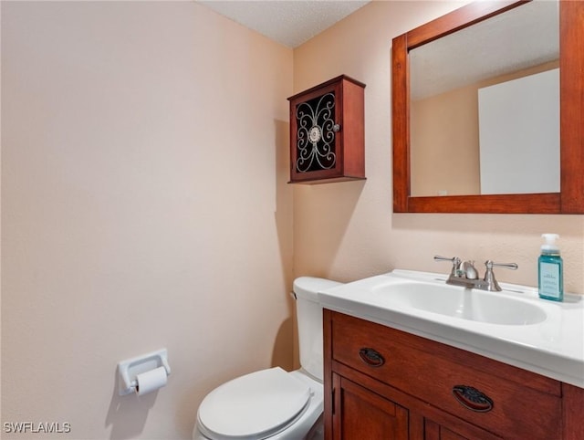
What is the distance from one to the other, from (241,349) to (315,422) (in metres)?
0.56

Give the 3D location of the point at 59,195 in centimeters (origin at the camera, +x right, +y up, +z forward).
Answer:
(-84, 9, 108)

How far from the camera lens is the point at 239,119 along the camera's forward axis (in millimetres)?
1576

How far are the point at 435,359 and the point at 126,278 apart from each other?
3.76 feet

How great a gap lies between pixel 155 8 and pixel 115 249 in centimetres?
104

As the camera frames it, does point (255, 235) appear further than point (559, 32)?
Yes

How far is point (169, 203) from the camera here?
133 centimetres

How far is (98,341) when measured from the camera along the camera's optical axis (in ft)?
3.79

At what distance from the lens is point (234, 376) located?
1.56m

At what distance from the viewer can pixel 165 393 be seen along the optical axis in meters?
1.33

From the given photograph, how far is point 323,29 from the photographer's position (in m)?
1.64

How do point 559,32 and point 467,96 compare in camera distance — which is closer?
point 559,32

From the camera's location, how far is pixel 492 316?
38.4 inches

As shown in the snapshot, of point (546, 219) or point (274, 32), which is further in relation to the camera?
point (274, 32)

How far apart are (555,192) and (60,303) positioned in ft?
5.62

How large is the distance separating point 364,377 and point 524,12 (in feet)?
4.29

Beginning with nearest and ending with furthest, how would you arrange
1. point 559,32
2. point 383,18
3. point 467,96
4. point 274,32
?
point 559,32
point 467,96
point 383,18
point 274,32

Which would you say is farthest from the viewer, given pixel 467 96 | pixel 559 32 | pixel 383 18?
pixel 383 18

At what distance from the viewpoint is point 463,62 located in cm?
118

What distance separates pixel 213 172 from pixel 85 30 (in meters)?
0.72

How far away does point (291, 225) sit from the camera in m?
1.84

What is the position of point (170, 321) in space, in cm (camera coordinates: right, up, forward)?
(-55, -46, 134)

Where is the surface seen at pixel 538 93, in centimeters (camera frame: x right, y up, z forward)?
(81, 41, 98)
